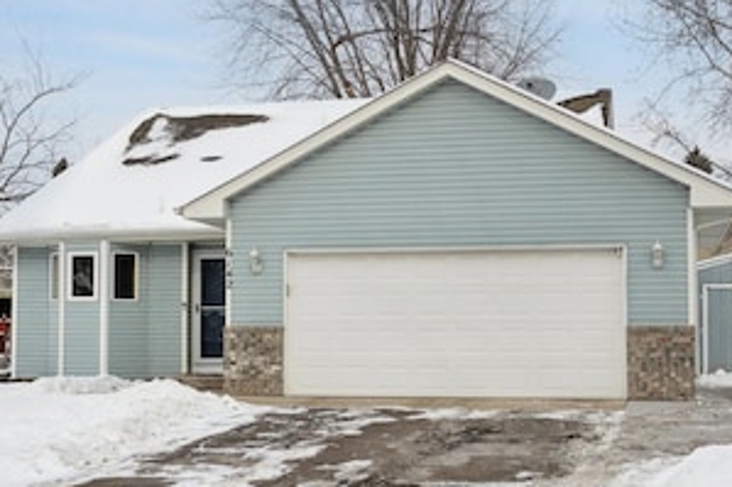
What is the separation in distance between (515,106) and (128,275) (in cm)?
746

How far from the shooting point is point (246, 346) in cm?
1655

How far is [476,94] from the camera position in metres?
16.1

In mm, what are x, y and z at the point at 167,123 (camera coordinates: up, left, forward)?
(2349, 3887, 21911)

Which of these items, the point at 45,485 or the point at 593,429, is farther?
the point at 593,429

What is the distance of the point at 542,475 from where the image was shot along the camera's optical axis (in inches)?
365

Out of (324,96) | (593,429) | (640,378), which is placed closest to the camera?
(593,429)

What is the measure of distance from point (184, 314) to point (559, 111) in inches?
291

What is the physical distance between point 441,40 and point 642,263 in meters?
20.3

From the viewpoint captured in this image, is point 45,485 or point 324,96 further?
point 324,96

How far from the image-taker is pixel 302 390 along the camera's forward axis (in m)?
16.4

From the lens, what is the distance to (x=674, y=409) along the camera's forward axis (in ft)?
45.7

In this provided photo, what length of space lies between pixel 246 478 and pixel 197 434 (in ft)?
9.33

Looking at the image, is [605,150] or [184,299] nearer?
[605,150]

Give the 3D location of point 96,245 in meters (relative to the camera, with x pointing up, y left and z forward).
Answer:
(-0.05, 4.53, 18.75)

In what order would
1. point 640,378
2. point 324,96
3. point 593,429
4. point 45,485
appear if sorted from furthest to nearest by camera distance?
point 324,96, point 640,378, point 593,429, point 45,485

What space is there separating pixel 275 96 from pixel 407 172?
769 inches

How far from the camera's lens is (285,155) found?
1652cm

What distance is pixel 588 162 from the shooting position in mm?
15610

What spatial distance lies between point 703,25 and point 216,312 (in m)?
12.3

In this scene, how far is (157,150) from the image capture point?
2088 cm

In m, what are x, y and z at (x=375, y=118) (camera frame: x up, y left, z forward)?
(1.85, -0.15, 16.47)

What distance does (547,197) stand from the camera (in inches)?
618
